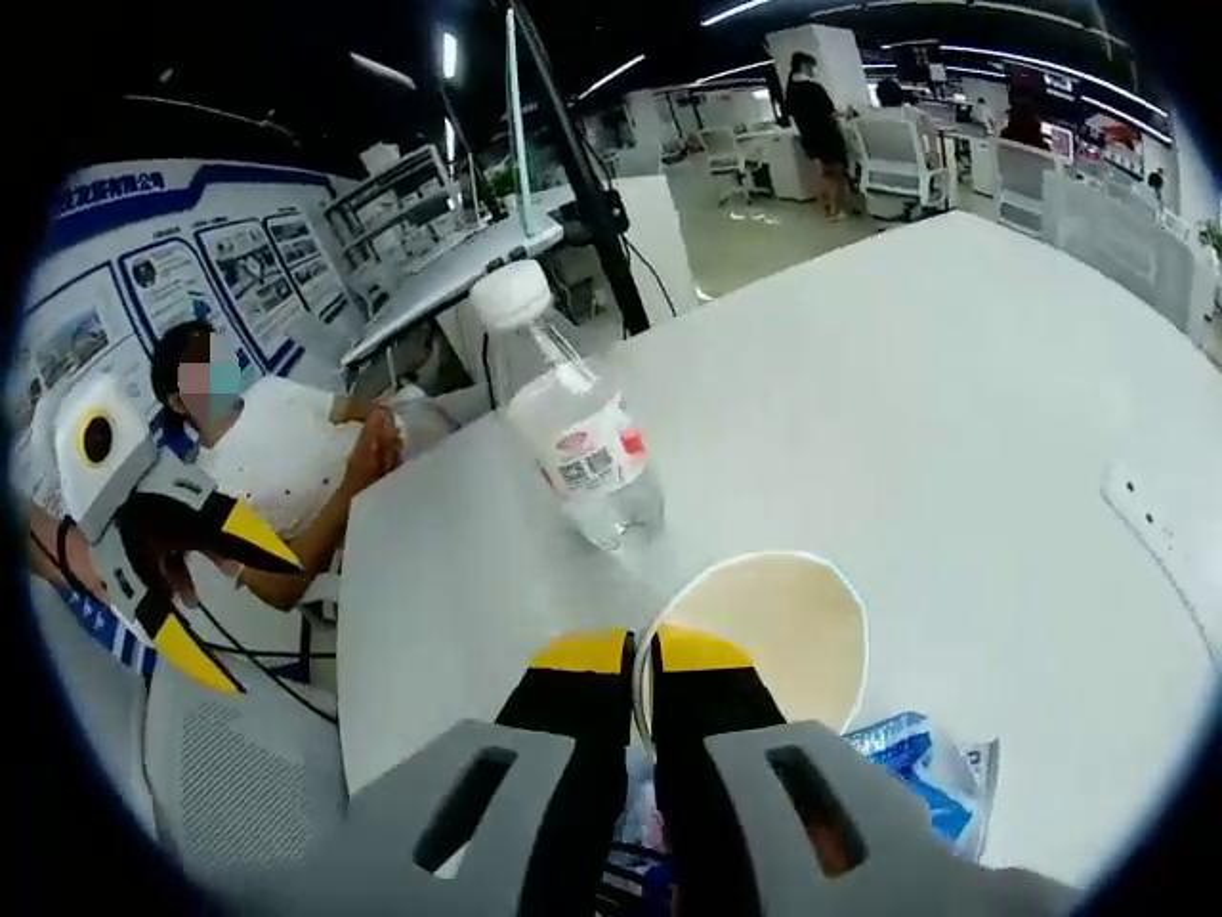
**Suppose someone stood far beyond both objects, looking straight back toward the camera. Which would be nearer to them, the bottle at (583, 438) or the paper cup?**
the bottle

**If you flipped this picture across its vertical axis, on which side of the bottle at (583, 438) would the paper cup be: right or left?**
left

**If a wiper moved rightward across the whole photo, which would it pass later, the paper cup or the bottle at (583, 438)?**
the paper cup

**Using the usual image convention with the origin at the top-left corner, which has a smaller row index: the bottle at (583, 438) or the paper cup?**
the bottle

